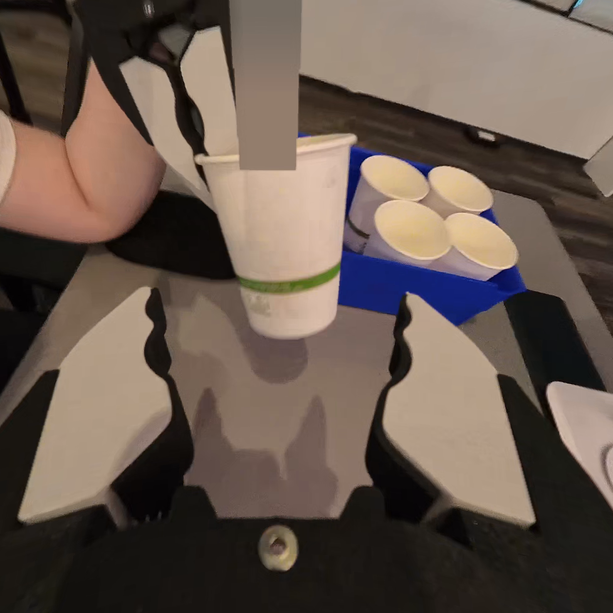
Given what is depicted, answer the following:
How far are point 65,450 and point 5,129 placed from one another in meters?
0.356

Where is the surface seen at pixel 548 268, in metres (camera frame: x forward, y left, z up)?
(0.618, -0.414, 0.064)

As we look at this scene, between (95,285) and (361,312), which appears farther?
(361,312)

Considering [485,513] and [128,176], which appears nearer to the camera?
[485,513]

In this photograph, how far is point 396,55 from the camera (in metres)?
2.441

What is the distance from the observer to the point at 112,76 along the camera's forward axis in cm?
17.9

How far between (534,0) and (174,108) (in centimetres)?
311.9

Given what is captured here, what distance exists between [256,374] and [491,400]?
293 millimetres

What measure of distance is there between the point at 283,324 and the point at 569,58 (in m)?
3.322

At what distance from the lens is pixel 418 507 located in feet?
0.217

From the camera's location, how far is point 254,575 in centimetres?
4.4

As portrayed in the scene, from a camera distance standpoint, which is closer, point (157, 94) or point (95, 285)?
point (157, 94)

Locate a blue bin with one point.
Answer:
[400, 287]

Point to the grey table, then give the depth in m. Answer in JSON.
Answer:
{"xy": [270, 412], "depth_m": 0.334}

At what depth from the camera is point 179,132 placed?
0.187 m

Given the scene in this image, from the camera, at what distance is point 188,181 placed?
0.201m

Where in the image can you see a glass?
[482,245]

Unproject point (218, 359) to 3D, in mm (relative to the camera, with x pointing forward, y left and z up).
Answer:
(350, 97, -58)

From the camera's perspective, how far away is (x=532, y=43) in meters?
2.397

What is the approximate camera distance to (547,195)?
2.556m

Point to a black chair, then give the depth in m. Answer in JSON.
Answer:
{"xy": [176, 244], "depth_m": 0.398}
